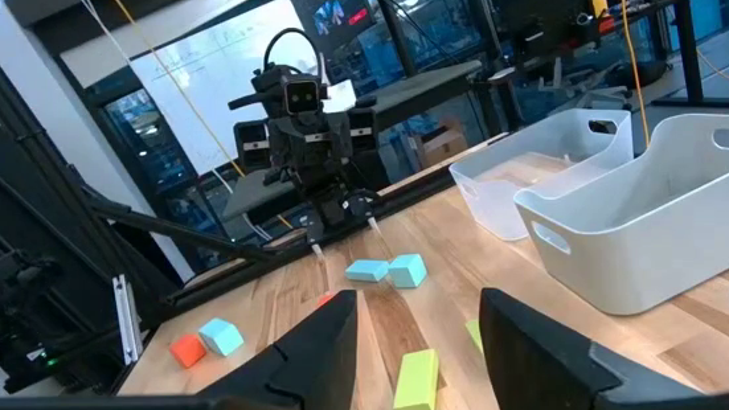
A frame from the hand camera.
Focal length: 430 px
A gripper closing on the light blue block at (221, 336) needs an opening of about 4.3 cm.
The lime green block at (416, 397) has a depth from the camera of 32.9 cm.
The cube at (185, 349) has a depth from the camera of 56.7 cm.
